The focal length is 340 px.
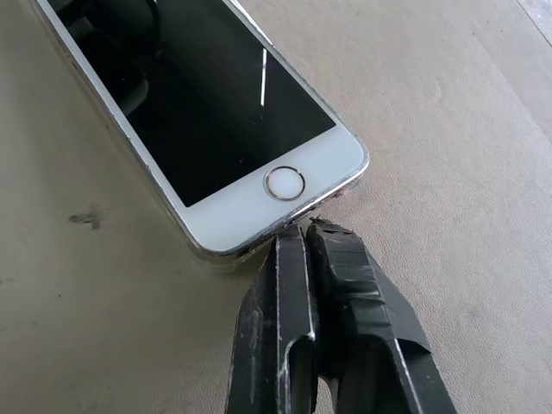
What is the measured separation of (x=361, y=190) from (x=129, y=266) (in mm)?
74

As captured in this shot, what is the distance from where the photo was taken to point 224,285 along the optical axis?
0.093 meters

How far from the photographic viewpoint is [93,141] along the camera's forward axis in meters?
0.103

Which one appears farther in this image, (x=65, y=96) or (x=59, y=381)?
(x=65, y=96)

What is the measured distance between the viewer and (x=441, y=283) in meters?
0.103

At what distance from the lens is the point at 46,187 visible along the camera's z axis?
9.6 centimetres

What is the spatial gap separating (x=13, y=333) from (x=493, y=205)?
14.8 centimetres

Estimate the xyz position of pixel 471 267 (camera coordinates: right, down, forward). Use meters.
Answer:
(0.063, 0.019, 0.107)

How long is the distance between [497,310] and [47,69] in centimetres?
16.2

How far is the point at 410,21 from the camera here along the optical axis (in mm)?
150

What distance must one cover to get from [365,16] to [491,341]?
0.132 meters

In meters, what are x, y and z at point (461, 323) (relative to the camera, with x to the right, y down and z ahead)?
(0.056, 0.034, 0.099)

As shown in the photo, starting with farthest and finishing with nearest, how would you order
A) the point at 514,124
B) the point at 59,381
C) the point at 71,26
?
the point at 514,124 > the point at 71,26 > the point at 59,381

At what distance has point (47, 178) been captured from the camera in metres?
0.097

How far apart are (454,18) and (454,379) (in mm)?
156

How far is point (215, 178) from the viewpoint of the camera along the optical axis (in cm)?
8.9

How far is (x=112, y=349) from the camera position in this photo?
83mm

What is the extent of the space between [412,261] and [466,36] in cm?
11.8

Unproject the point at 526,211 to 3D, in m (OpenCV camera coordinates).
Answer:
(0.091, 0.002, 0.120)

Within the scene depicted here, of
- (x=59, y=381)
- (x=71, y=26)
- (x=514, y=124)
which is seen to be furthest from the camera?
(x=514, y=124)

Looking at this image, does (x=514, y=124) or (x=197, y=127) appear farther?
(x=514, y=124)

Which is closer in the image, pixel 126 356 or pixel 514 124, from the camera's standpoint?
pixel 126 356

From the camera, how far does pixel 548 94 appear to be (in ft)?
0.490
